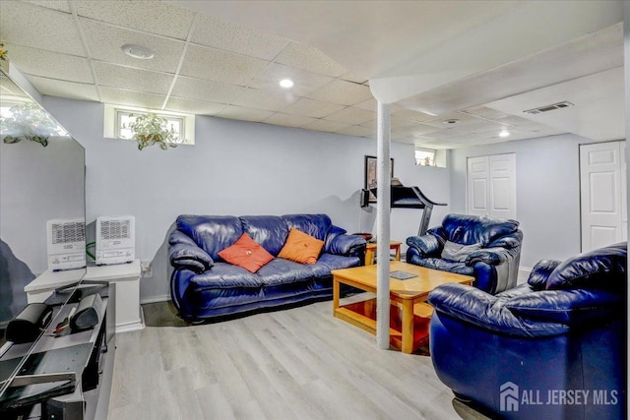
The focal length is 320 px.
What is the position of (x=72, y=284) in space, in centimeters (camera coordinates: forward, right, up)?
(222, -168, -52)

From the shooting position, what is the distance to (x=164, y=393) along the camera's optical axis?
2.03 metres

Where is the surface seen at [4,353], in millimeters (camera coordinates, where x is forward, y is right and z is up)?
(1266, -1226, -567)

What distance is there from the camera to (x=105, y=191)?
12.1 ft

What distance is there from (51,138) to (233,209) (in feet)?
9.24

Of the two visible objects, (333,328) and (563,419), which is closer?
(563,419)

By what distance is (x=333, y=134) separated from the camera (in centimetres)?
537

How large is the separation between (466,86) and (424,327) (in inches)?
80.3

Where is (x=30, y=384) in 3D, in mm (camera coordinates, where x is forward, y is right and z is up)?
(1245, -1107, -677)

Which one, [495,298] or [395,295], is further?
[395,295]

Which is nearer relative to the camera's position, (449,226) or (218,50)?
(218,50)

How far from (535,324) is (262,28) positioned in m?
2.18

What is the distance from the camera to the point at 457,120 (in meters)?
4.42

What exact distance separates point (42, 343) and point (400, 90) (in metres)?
2.73

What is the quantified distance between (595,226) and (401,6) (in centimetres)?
503

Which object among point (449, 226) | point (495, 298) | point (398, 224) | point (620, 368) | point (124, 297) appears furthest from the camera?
point (398, 224)

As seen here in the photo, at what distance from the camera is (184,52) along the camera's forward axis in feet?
7.95

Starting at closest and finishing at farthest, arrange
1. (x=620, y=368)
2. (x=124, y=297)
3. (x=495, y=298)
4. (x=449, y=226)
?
(x=620, y=368) < (x=495, y=298) < (x=124, y=297) < (x=449, y=226)

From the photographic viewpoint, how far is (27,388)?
48.4 inches

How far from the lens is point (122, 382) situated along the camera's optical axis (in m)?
2.13

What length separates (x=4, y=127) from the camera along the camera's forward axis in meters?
1.17

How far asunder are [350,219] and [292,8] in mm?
4135

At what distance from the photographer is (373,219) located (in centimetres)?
582
